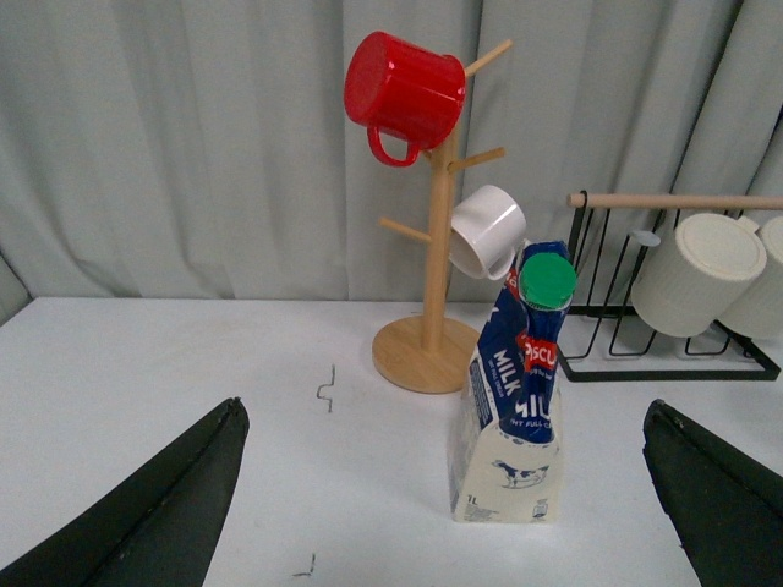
which is deeper the green cap or the cup at 404,92

cup

Find the true width of the green cap. Measure in inches. Leave out the unit.

1.2

How wide do my fingers need to spread to hold the cup at 404,92, in inches? Leave out the unit.

3.6

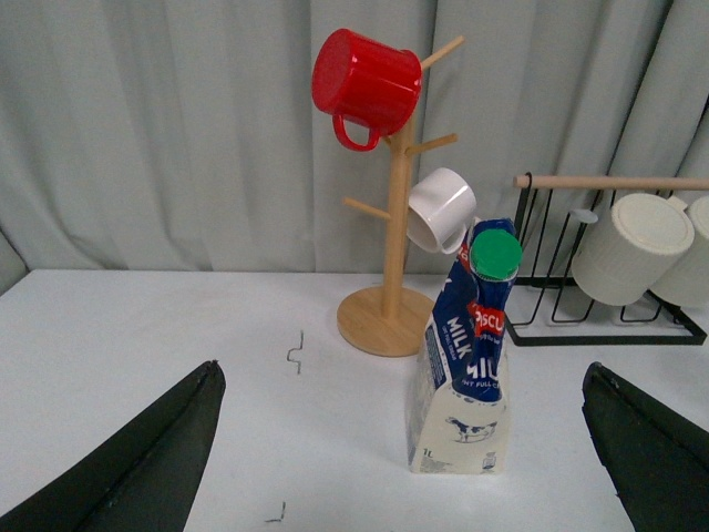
which is deeper the cup at 366,85 or the green cap

cup

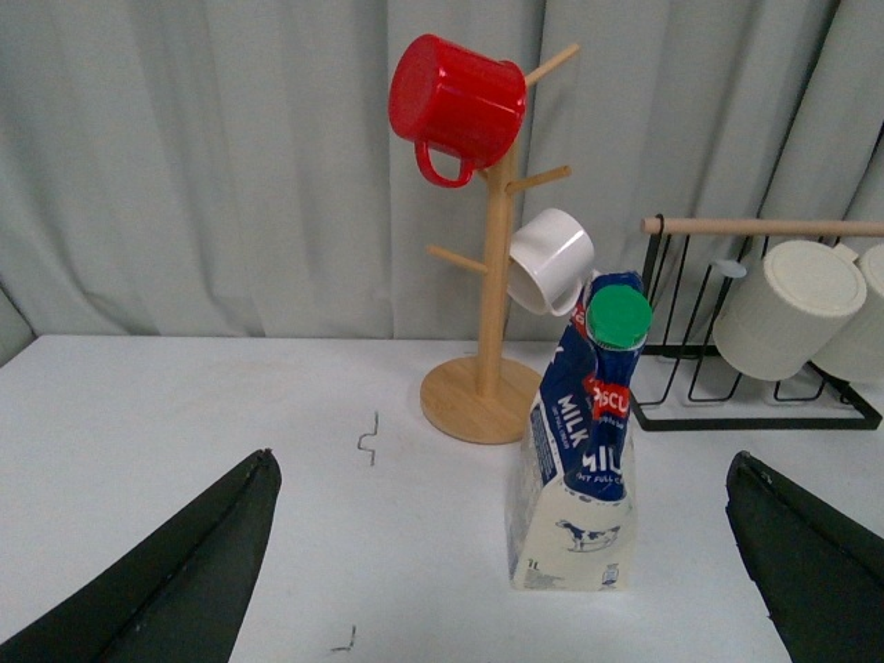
which is deeper the green cap or the cup at 456,104

cup

